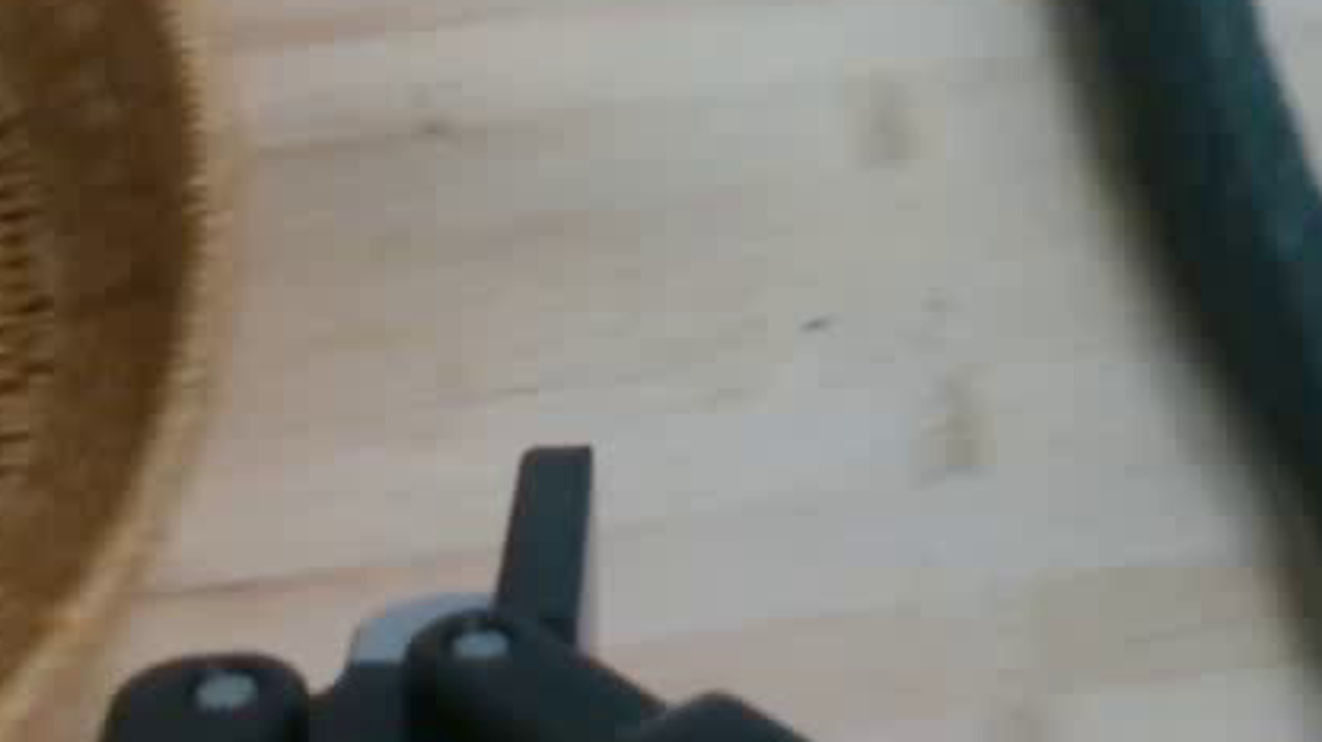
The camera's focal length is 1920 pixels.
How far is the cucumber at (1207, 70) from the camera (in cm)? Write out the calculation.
Physical size ≈ 3.5 cm
Edges: (1119, 97), (1265, 53)
Size in pixels = √((1265 − 1119)² + (97 − 53)²) = 152 px
Depth = focal length × physical size ÷ size in pixels = 1920 × 3.5 ÷ 152 = 44.2 cm
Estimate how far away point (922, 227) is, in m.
0.439
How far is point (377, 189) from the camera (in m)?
0.435
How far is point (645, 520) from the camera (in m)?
0.415
